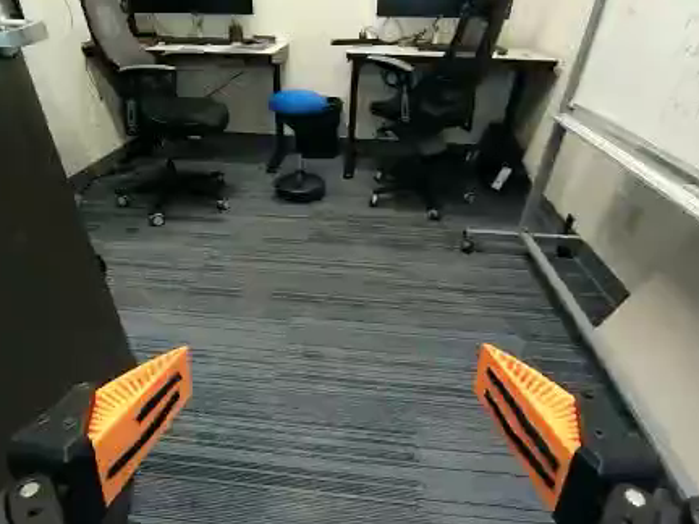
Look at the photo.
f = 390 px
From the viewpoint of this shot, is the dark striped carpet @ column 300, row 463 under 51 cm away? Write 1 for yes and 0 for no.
0
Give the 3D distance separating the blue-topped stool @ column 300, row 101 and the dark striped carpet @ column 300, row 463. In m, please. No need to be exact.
1.76 m
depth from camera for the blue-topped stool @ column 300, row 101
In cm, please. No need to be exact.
207 cm
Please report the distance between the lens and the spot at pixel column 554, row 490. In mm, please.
125 mm
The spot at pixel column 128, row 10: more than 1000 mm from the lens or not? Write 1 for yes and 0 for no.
1
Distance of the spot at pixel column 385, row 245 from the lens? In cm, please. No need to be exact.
202 cm
